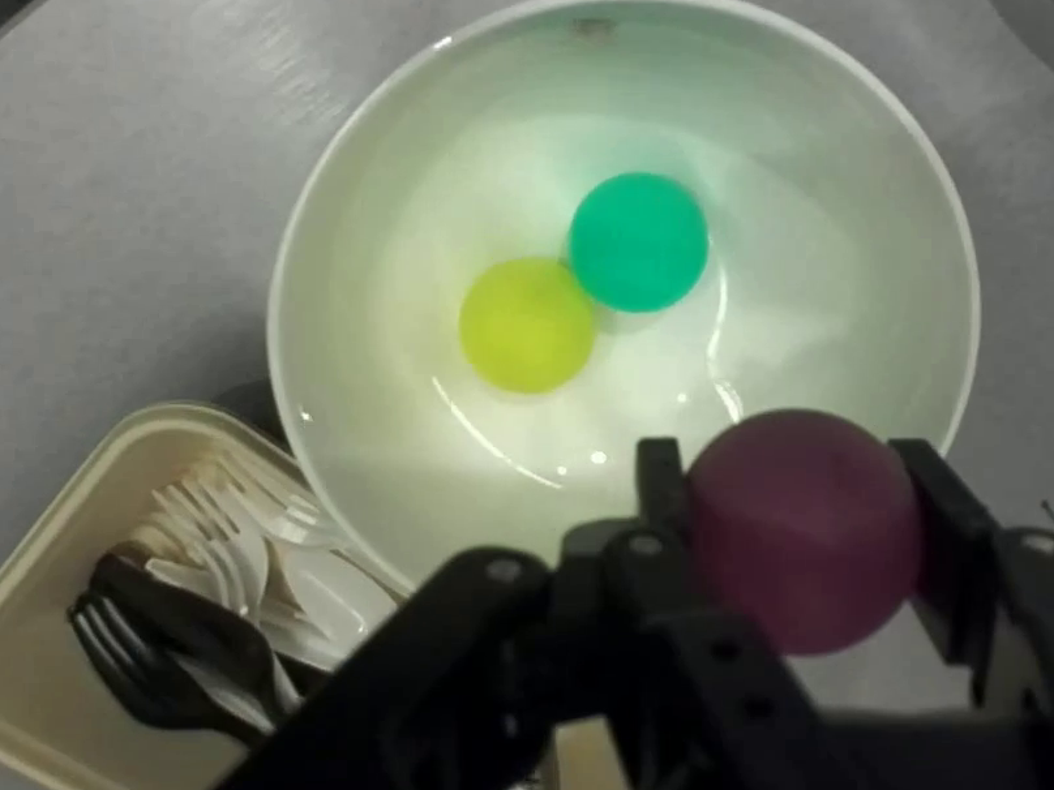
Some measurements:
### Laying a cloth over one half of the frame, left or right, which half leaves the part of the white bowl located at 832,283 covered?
right

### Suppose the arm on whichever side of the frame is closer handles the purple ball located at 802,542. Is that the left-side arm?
no

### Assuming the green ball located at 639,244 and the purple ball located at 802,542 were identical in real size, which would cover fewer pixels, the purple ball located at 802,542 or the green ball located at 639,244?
the green ball

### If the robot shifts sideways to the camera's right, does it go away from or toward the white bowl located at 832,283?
toward

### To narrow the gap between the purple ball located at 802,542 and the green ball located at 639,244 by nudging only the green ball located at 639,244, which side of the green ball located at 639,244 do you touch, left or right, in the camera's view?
left

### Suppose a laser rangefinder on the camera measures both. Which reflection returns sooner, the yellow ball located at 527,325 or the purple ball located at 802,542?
the purple ball

